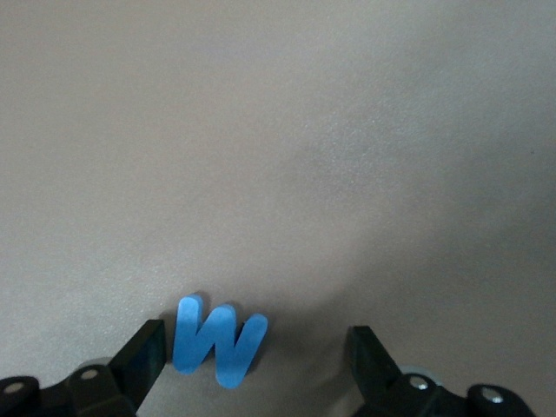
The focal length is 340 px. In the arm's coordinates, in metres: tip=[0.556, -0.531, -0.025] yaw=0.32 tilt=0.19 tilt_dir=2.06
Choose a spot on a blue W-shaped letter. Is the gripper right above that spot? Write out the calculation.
Blue W-shaped letter: at (195, 339)
Where the gripper would land: (259, 339)
Error right in the image ≈ -0.024 m
Error up in the image ≈ 0.007 m
Image right, in the arm's axes = (cos(yaw), sin(yaw)) = (cos(0.32), sin(0.32)) = (0.949, 0.315)
Image up, in the arm's axes = (-sin(yaw), cos(yaw)) = (-0.315, 0.949)
Move = error right × image right + error up × image up = -0.024 × (0.949, 0.315) + 0.007 × (-0.315, 0.949) = (-0.025, -0.001) m
Target = tip + move = (0.556, -0.531) + (-0.025, -0.001) = (0.531, -0.532) m
Distance to move = √((-0.025)² + (-0.001)²) = 0.025 m
Lined up (within 0.02 m)? 0.025 ≥ 0.02, so no
